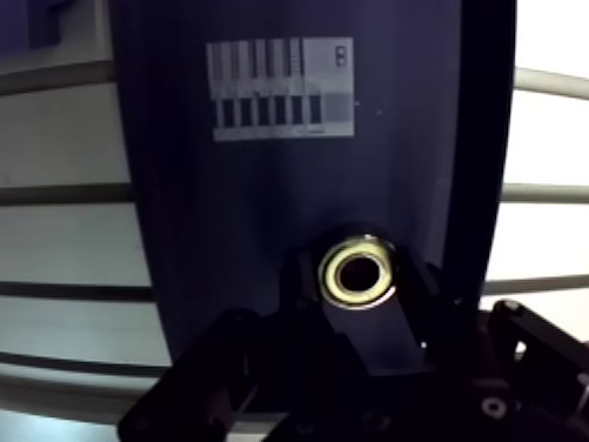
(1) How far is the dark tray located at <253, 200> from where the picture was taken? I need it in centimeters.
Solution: 17.0 centimetres
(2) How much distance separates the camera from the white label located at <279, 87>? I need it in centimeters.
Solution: 15.2 centimetres
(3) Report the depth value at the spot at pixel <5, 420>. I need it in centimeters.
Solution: 21.9 centimetres
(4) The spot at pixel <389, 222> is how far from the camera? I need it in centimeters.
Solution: 17.7 centimetres
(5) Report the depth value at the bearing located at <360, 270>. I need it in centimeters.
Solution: 18.2 centimetres
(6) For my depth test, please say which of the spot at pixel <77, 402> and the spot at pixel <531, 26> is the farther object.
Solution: the spot at pixel <77, 402>
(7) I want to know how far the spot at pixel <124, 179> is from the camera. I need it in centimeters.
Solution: 17.1 centimetres
